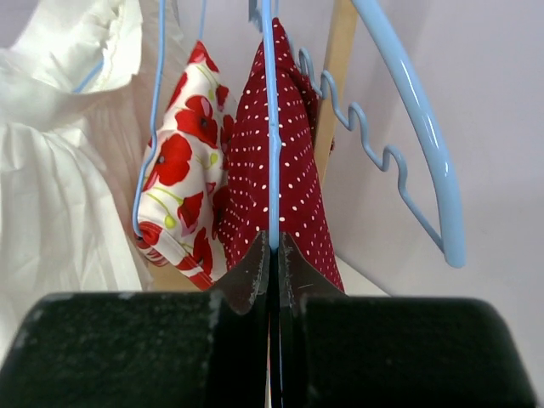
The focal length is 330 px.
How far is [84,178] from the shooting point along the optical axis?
282 mm

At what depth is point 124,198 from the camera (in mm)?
309

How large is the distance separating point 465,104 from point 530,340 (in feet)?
1.085

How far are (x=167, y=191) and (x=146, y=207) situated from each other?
0.075ft

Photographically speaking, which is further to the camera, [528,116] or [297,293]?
[528,116]

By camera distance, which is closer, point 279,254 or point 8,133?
point 279,254

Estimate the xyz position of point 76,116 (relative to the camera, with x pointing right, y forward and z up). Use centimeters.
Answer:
(-17.2, 28.1, 7.4)

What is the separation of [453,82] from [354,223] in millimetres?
277

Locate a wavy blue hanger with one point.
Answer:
(433, 138)

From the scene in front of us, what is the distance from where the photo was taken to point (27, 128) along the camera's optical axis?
0.818 ft

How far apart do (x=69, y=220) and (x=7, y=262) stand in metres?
0.052

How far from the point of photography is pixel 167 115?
12.94 inches

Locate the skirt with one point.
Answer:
[289,178]

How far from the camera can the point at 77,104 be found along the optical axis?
277mm

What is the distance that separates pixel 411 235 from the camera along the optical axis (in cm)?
50.4

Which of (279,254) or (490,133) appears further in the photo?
(490,133)

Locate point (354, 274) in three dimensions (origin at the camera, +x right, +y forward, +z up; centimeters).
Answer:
(14.0, 61.9, -13.3)

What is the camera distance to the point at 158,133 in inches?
12.70

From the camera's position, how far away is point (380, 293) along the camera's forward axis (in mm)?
593
